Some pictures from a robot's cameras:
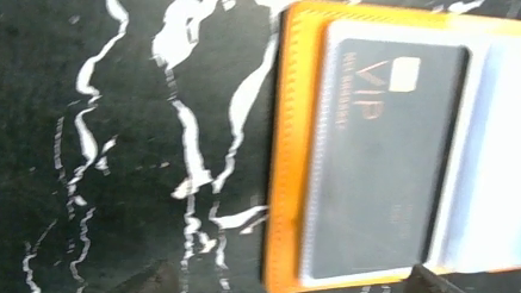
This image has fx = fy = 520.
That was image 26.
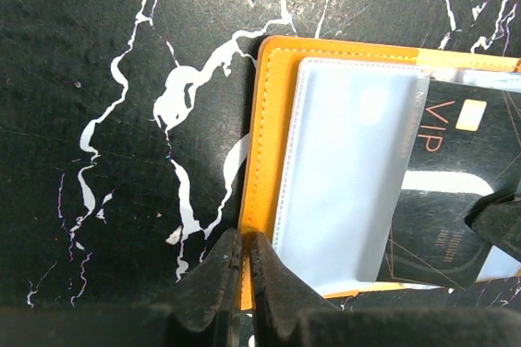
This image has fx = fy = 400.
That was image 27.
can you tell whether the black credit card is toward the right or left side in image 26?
right
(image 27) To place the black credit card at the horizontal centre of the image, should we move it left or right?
left
